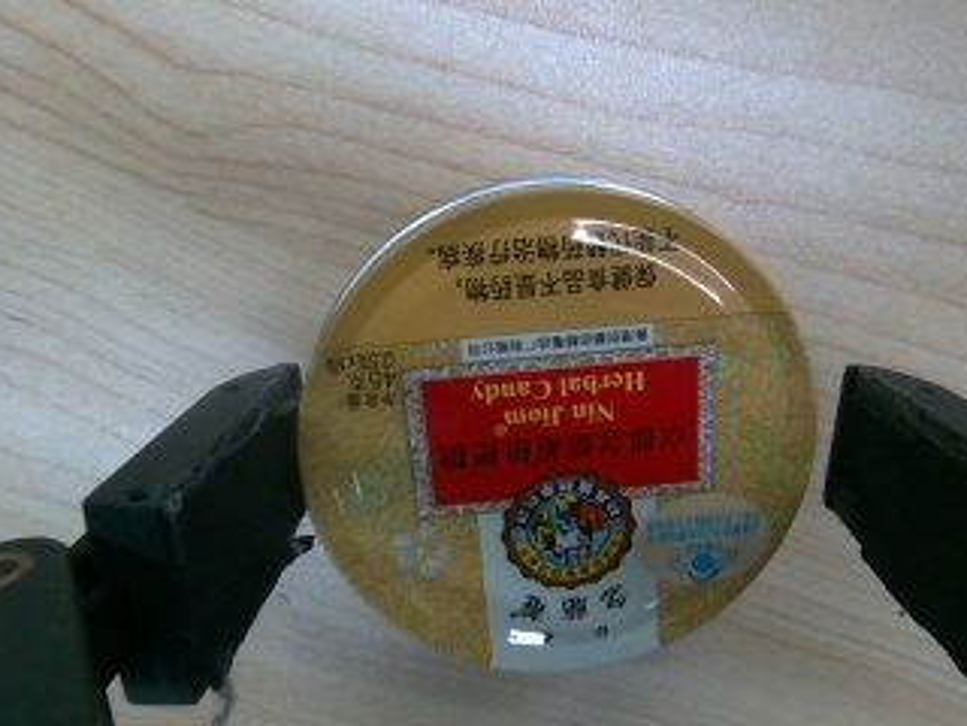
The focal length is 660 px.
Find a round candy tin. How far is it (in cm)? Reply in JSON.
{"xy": [557, 406], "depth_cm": 7.4}
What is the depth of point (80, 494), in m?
0.109
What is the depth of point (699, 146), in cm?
10.1
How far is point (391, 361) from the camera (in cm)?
7.2
